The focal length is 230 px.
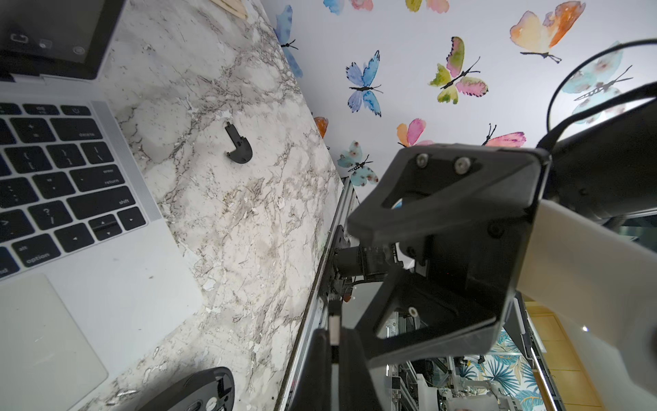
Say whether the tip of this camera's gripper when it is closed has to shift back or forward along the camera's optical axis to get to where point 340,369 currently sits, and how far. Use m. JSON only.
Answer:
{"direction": "back", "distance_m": 0.025}

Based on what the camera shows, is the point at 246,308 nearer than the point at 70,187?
No

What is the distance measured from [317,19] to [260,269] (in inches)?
21.61

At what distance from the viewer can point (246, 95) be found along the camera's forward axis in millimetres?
390

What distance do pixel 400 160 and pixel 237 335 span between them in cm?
27.7

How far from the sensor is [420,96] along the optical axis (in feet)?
1.903

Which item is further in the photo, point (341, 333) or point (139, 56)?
point (139, 56)

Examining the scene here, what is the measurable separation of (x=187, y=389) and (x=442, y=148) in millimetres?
262

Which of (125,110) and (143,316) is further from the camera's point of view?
(125,110)

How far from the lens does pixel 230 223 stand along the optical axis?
1.009 ft

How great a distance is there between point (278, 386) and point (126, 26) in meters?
0.441

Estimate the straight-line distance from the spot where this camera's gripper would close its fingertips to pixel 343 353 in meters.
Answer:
0.020

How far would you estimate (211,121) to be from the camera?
31.5 cm

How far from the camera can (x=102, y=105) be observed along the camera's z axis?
203 millimetres

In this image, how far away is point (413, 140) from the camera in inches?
25.29

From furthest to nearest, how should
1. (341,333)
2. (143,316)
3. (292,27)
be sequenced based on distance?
1. (292,27)
2. (143,316)
3. (341,333)

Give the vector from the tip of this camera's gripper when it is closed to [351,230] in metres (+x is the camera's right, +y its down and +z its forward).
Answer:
(0.009, -0.042, 0.002)

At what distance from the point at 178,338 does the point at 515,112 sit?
0.749m

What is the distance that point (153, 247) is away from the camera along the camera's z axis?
0.703ft

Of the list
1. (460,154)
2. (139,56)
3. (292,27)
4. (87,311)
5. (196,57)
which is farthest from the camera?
(292,27)

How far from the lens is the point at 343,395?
0.202ft

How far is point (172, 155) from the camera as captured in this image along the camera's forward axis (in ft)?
0.844

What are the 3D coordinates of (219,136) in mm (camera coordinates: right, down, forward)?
(-156, -94, 320)

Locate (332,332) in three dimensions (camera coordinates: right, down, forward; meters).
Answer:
(0.000, 0.043, 0.087)

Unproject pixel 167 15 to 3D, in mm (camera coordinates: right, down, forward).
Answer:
(-204, -226, 286)

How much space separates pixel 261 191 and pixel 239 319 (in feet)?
0.589

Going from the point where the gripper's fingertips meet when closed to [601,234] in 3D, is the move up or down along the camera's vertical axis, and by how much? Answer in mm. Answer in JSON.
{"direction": "up", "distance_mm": 41}
